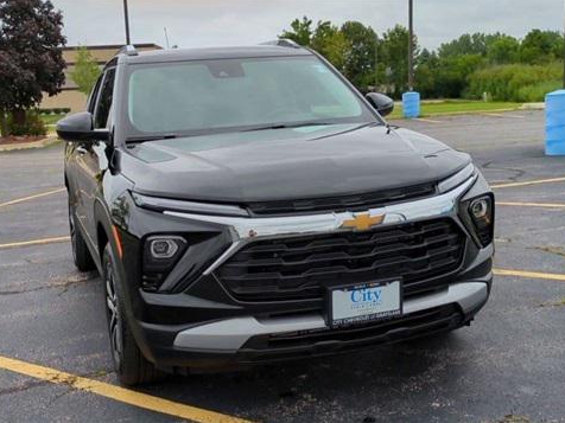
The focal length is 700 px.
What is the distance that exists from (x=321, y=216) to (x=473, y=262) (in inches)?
34.6

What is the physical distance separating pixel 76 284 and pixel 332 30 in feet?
195

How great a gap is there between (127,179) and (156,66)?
150 cm

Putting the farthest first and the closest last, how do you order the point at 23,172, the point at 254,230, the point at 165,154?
the point at 23,172, the point at 165,154, the point at 254,230

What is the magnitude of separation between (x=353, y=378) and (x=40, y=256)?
4.50 m

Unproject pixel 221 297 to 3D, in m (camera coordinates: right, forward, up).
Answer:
(-0.26, 3.00, -0.37)

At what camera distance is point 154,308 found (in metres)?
3.07

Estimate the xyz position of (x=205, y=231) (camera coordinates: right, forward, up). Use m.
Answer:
(-0.32, 2.97, -0.09)

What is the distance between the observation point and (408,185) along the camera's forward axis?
10.4ft

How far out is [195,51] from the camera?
494 centimetres

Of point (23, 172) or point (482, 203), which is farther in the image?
point (23, 172)

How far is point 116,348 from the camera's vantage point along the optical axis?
3769 millimetres

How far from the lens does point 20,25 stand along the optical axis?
25.9 m

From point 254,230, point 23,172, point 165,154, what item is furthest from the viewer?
point 23,172

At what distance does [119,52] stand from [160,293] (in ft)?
9.56

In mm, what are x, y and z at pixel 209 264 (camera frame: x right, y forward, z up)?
(-310, 2976, -227)

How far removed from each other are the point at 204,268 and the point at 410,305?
0.95 m

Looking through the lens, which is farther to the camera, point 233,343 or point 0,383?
point 0,383

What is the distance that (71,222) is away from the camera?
6.59 meters

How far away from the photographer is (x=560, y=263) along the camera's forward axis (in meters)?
5.81

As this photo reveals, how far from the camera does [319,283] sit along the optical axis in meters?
3.04

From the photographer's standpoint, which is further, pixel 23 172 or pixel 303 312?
pixel 23 172

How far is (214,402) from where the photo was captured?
142 inches
